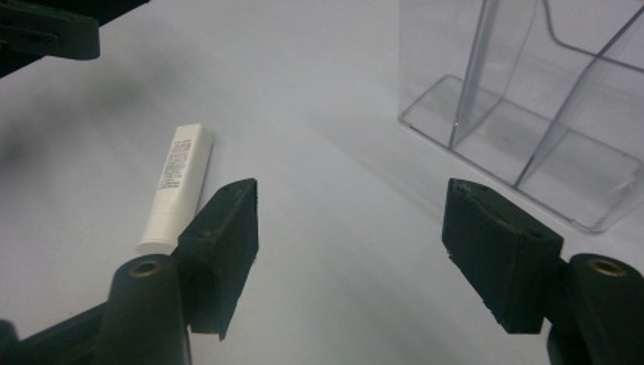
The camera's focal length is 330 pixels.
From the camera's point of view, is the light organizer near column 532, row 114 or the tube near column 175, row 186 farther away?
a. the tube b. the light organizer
a
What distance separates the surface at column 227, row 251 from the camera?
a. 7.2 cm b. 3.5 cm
a
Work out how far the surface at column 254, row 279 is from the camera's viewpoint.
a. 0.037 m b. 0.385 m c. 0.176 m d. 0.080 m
c
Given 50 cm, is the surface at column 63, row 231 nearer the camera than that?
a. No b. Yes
b
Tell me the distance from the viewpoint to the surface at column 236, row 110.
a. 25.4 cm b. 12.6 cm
a
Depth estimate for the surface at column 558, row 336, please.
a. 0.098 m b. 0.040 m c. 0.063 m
c
